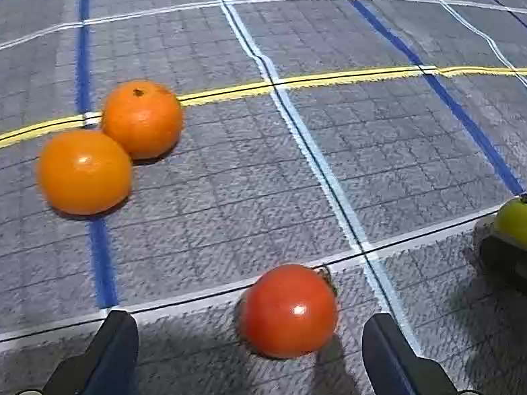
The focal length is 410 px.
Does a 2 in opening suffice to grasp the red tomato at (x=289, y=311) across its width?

yes

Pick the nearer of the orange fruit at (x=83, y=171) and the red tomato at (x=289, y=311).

That's the red tomato.

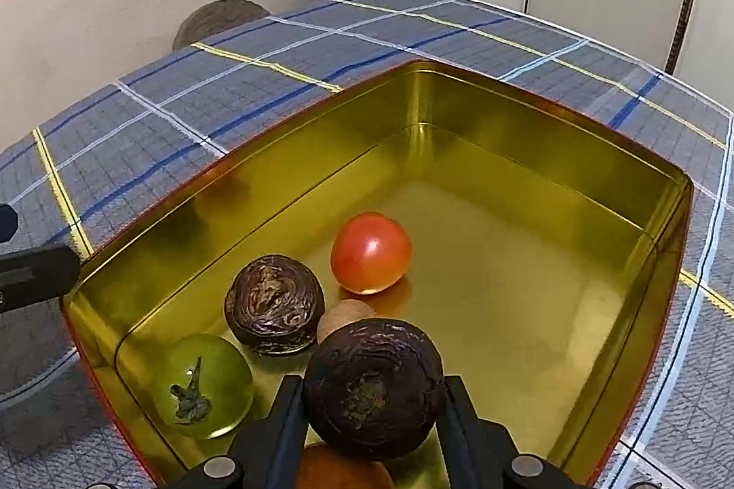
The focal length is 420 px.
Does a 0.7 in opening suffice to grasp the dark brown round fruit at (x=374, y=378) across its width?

no

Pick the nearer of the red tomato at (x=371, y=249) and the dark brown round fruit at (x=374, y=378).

That's the dark brown round fruit.

